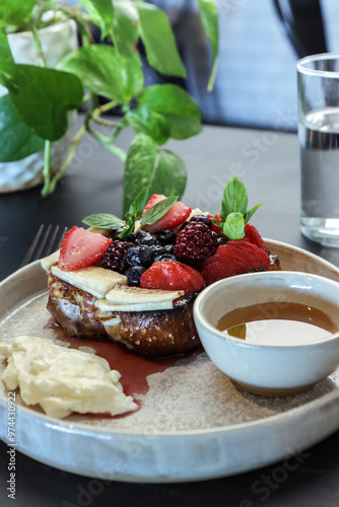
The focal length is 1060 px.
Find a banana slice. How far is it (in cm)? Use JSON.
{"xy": [137, 299], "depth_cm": 59.9}
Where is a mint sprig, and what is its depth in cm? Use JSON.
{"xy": [132, 215], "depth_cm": 65.3}
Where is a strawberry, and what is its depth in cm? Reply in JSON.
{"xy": [233, 261], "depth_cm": 62.1}
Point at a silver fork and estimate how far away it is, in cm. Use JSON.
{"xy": [44, 242], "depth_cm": 77.7}
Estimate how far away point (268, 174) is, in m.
0.91
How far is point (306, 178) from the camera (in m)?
0.76
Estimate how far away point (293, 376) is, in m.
0.53
